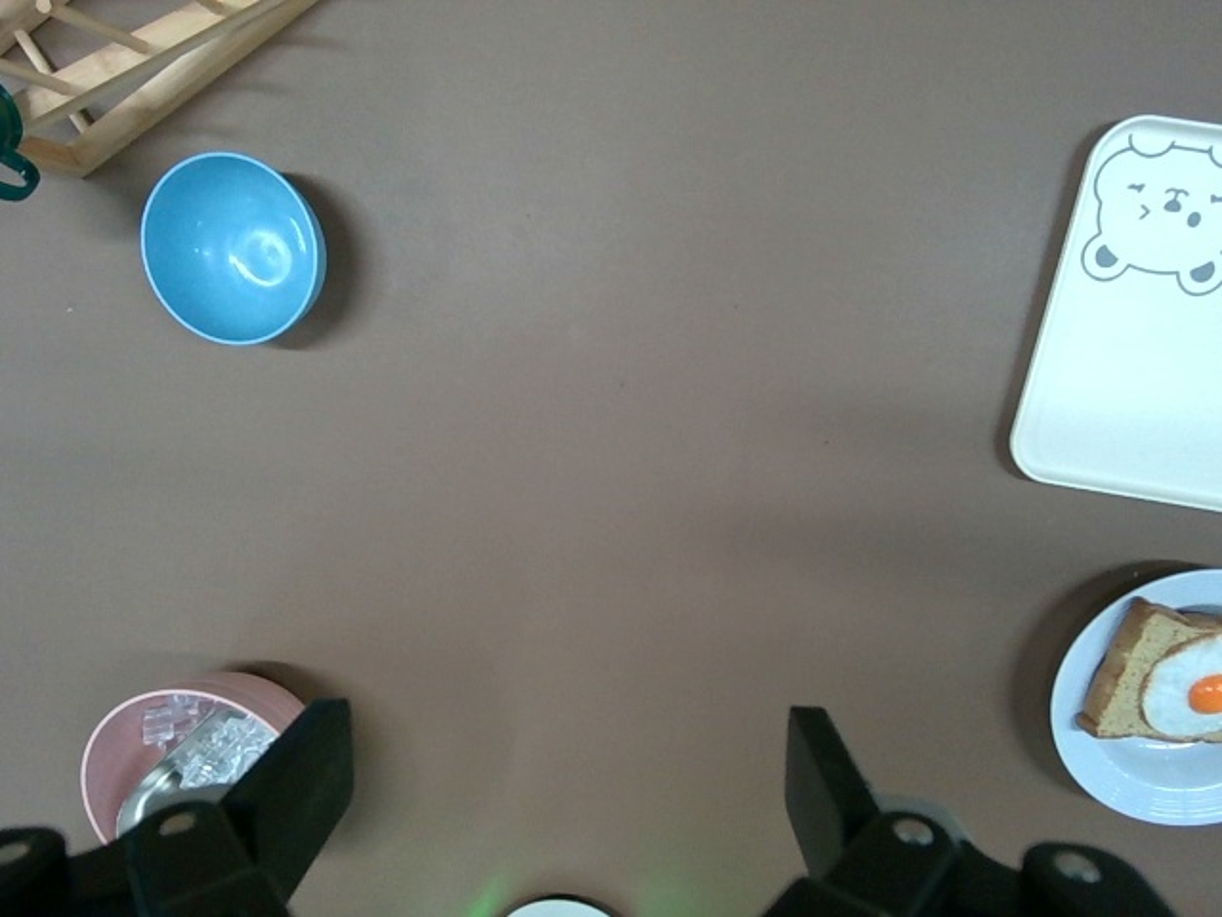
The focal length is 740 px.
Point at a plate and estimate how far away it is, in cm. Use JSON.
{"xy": [1117, 405], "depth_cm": 56.1}
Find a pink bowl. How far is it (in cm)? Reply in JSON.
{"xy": [117, 759], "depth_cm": 62.5}
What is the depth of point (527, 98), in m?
0.55
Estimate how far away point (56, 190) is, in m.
0.58
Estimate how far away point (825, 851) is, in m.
0.12
